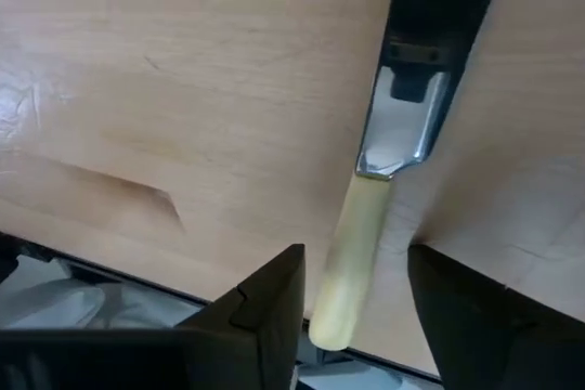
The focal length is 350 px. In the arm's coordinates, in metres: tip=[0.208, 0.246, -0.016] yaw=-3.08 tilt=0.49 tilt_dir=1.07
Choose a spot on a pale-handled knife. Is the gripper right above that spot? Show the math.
Pale-handled knife: pixel (348, 260)
Spot straight below the gripper: (355, 255)
Offset right in the picture ~ -0.002 m
Offset up in the picture ~ 0.008 m
Picture right, in the arm's axes = (cos(yaw), sin(yaw)) = (cos(-3.08), sin(-3.08)) = (-0.998, -0.062)
Picture up, in the arm's axes = (-sin(yaw), cos(yaw)) = (0.062, -0.998)
Move = offset right * picture right + offset up * picture up = -0.002 * (-0.998, -0.062) + 0.008 * (0.062, -0.998) = (0.002, -0.008) m
Goal = tip + move = (0.208, 0.246) + (0.002, -0.008) = (0.210, 0.238) m
Distance to move = sqrt(0.002**2 + (-0.008)**2) = 0.008 m
Lined up (within 0.02 m)? 0.008 < 0.02, so yes
